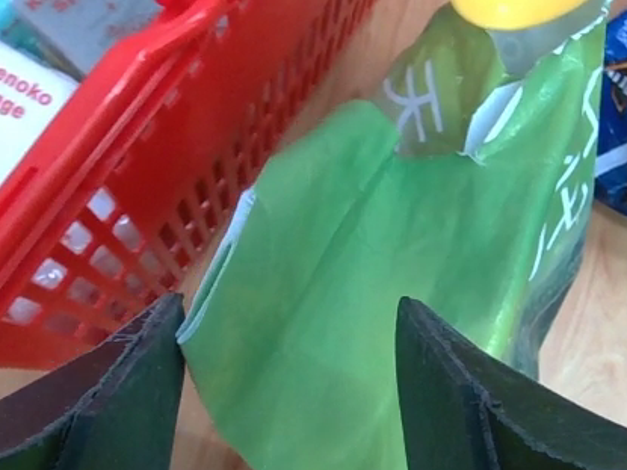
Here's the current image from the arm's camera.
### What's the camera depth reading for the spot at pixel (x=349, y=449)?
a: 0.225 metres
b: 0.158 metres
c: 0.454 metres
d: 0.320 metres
b

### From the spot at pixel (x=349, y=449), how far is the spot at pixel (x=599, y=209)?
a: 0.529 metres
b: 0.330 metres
b

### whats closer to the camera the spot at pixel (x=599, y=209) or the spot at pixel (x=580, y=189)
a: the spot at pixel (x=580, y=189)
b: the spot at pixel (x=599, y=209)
a

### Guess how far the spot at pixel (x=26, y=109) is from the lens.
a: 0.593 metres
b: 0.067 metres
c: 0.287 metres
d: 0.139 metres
c

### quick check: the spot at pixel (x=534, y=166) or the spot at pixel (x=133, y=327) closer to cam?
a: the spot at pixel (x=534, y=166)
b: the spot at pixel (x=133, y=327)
b

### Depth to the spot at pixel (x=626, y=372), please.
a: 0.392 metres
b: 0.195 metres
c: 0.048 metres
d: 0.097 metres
a

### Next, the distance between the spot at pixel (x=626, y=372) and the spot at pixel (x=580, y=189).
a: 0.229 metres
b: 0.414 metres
a

